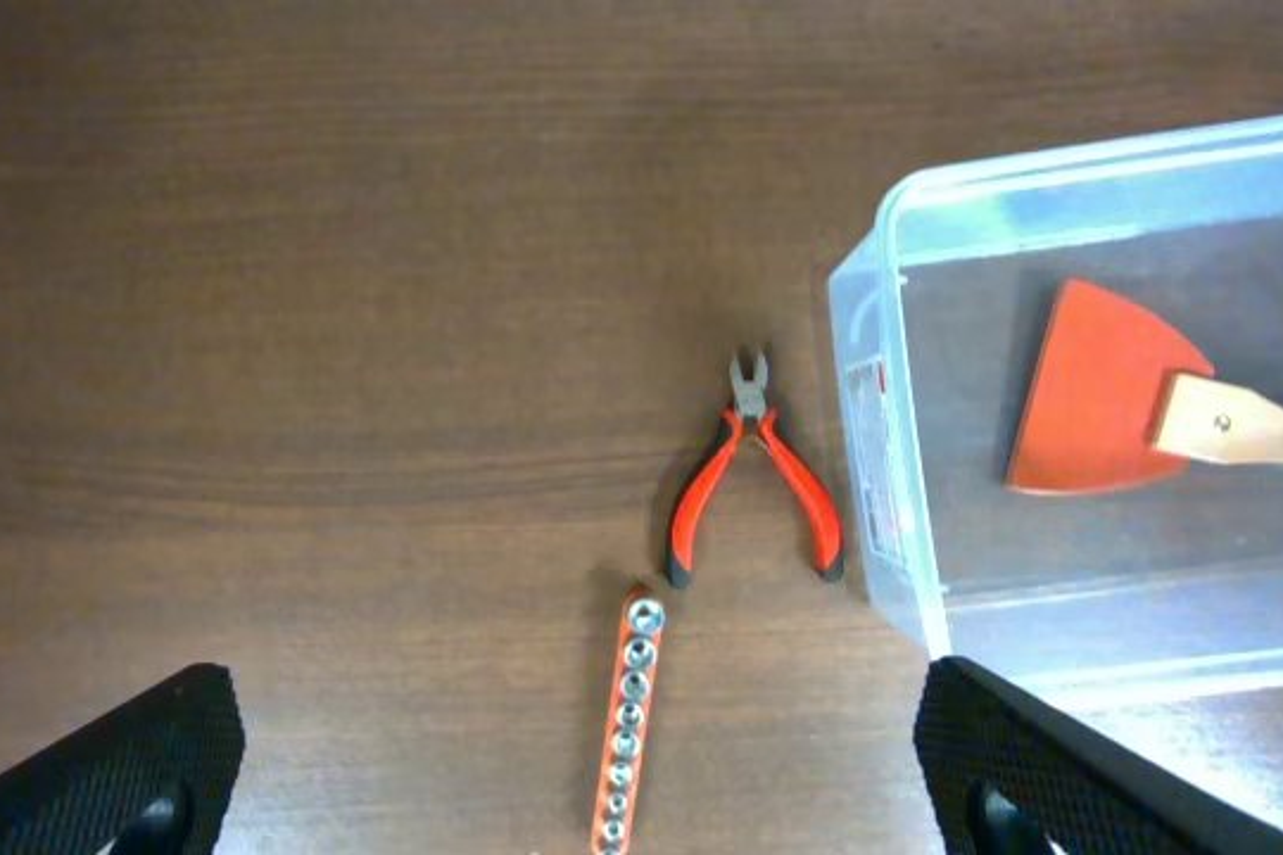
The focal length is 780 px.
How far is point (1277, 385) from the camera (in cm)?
35.7
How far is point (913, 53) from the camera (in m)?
0.365
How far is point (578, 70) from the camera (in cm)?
36.8
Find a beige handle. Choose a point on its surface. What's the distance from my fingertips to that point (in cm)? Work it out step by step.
Where the fingertips would meet: at (577, 701), depth ≈ 9.5 cm
Beige handle: at (1229, 426), depth ≈ 33.5 cm
Ahead = object depth − fingertip depth = 33.5 − 9.5 = 24.0 cm
Right of the fingertips ≈ 28.3 cm
Down from the fingertips ≈ -3.5 cm
Distance = √(ahead² + right² + down²) = √(24.0² + 28.3² + (-3.5)²) = 37.3 cm
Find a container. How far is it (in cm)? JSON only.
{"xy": [1155, 592], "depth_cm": 35.4}
